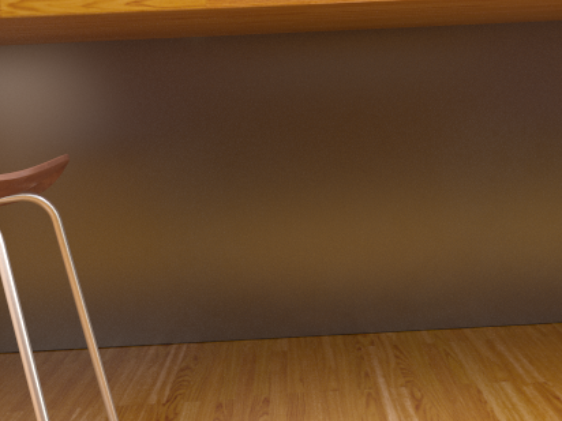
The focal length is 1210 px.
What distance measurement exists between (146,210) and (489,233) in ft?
2.08

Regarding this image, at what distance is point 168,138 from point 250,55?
21cm

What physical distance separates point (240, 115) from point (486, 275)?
0.54 metres

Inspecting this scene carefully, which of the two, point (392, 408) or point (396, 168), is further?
point (396, 168)

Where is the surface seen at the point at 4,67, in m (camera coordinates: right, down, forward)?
(-0.49, -0.25, 2.22)

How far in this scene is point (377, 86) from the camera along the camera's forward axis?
2.22m

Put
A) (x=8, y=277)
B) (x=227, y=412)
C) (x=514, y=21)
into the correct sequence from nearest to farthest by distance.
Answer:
(x=8, y=277) < (x=227, y=412) < (x=514, y=21)

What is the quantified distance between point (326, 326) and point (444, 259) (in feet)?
0.83

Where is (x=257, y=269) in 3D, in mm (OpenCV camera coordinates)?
(-44, 110, 2255)

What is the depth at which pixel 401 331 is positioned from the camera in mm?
2266

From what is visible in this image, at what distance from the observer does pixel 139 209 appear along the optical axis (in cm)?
225

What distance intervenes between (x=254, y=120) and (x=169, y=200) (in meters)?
0.21

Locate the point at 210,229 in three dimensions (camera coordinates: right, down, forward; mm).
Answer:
(-129, 36, 2248)

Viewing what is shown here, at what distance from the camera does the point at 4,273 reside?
120 cm

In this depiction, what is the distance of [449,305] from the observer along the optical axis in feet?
7.41

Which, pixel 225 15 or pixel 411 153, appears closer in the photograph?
pixel 225 15

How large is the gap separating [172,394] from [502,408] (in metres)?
0.52

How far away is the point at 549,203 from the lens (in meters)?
2.24

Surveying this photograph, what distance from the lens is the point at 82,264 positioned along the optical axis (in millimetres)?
2255

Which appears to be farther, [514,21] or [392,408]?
[514,21]

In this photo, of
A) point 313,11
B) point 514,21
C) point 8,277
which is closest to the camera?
point 8,277

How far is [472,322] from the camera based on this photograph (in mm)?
2263

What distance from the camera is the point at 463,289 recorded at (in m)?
2.26
